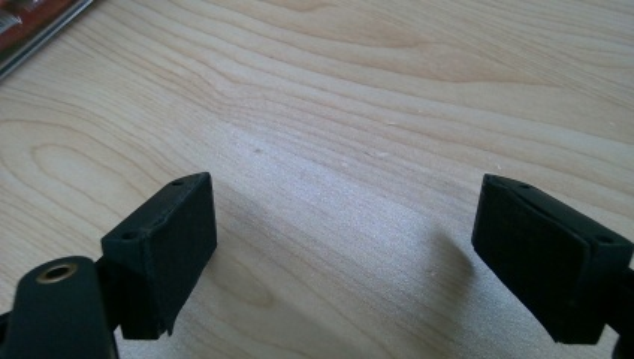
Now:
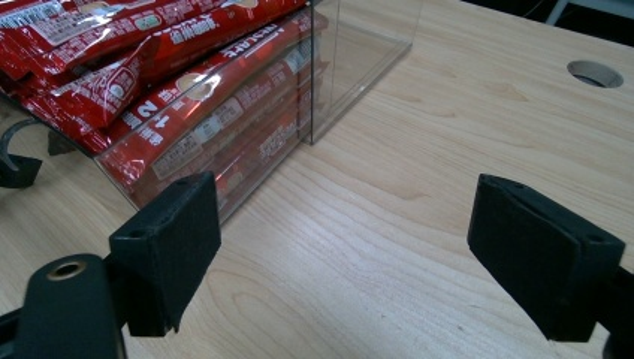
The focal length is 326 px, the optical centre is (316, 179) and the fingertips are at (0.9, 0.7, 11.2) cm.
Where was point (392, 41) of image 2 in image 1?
out of view
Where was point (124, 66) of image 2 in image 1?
out of view
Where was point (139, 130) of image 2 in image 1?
out of view
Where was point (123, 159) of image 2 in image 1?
out of view
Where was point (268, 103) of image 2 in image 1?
out of view
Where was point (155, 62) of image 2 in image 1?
out of view
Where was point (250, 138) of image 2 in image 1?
out of view
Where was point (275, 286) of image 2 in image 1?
[101, 130]
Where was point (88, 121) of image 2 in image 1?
out of view
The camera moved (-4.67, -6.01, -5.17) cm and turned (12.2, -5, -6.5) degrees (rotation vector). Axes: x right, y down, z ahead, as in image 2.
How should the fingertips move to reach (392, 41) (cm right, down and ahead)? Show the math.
In image 1: out of view, so can't triangulate
Depth by eye ≈ 29.9 cm
Right of the camera = (x − centre x) × depth ÷ focal length = (392 − 316) × 29.9 ÷ 326 = 7.0 cm
Down from the camera = (y − centre y) × depth ÷ focal length = (41 − 179) × 29.9 ÷ 326 = -12.7 cm
From the fingertips = (right, down, depth) − fingertips = (7.0, -12.7, 29.9) − (0.9, 0.7, 11.2) = (6.1, -13.4, 18.7) cm
Would the fingertips close on that exact spot? no
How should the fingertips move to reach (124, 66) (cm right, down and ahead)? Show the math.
In image 1: out of view, so can't triangulate
Depth by eye ≈ 12.6 cm
Right of the camera = (x − centre x) × depth ÷ focal length = (124 − 316) × 12.6 ÷ 326 = -7.4 cm
Down from the camera = (y − centre y) × depth ÷ focal length = (66 − 179) × 12.6 ÷ 326 = -4.4 cm
From the fingertips = (right, down, depth) − fingertips = (-7.4, -4.4, 12.6) − (0.9, 0.7, 11.2) = (-8.3, -5.1, 1.4) cm
Would the fingertips close on that exact spot? no
